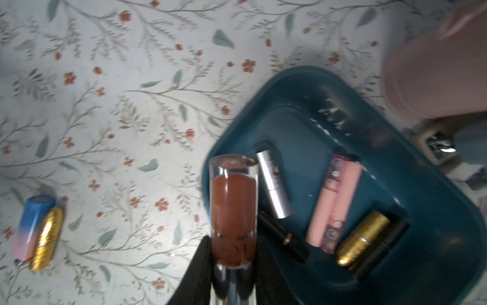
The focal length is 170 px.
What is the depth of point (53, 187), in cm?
22.5
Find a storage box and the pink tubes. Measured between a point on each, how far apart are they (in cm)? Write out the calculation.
Storage box: pixel (434, 211), depth ~ 17.7 cm
Pink tubes: pixel (336, 204), depth ~ 19.9 cm
Gap across the image ~ 8.8 cm
Depth gap = 19.9 - 17.7 = 2.2 cm
Total distance = sqrt(gap across the image**2 + depth gap**2) = sqrt(8.8**2 + 2.2**2) = 9.1 cm
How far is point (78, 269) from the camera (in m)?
0.224
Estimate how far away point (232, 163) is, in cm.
7.7
